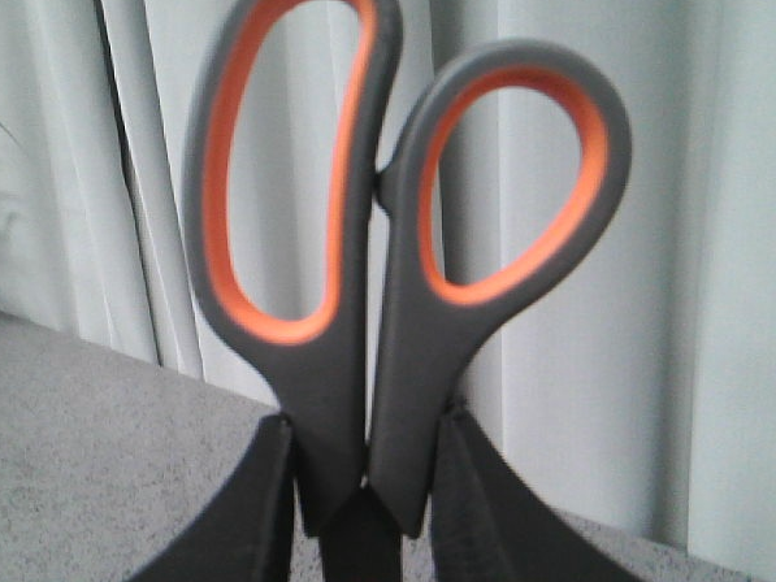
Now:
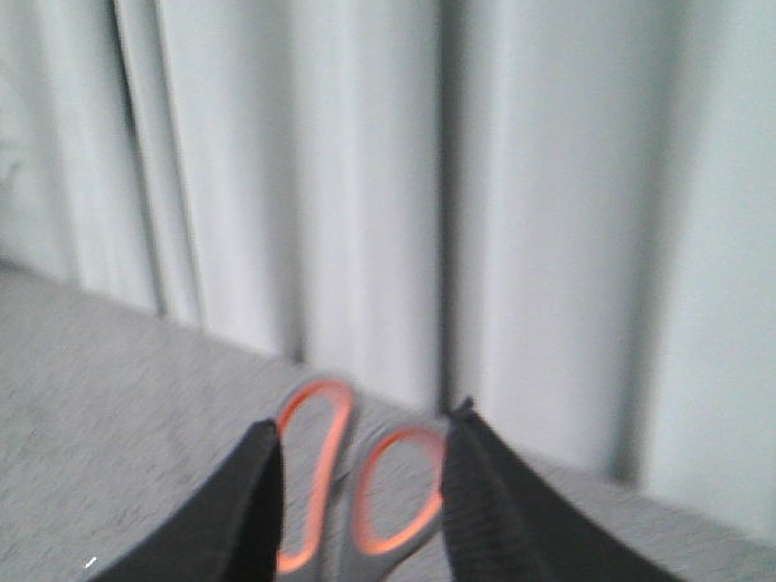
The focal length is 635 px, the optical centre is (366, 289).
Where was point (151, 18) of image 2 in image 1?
[150, 66]
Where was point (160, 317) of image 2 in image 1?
[158, 367]
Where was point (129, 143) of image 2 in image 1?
[127, 190]
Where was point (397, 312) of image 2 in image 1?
hidden
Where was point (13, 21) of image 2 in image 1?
[14, 73]
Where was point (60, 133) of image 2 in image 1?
[58, 181]
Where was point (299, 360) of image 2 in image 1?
hidden
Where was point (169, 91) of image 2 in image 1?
[168, 137]
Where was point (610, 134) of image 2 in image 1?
hidden
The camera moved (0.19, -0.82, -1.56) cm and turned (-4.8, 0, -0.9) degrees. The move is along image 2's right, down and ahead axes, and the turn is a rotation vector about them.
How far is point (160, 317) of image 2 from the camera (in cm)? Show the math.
Match in image 1: (158, 367)
Lens distortion: small
Without the rotation = (158, 367) rotated by (4.8, 0, 0.9) degrees = (159, 310)
Parallax in y = 310 - 317 = -7 px, too small to triangulate
Estimated depth ~ 67.0 cm
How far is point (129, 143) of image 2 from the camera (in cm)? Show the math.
Match in image 1: (127, 190)
Lens distortion: small
Without the rotation = (127, 190) rotated by (4.8, 0, 0.9) degrees = (125, 131)
Parallax in y = 131 - 143 = -12 px
Pixels from centre = 131 - 289 = -158 px
Depth = (focal length * move down - pixels from centre * move ahead) / parallax = (635 * (-0.82) - (-158) * (-1.56)) / (-12) = (-520.7 - 246.48) / (-12) = -767.18 / (-12) = 63.9 cm
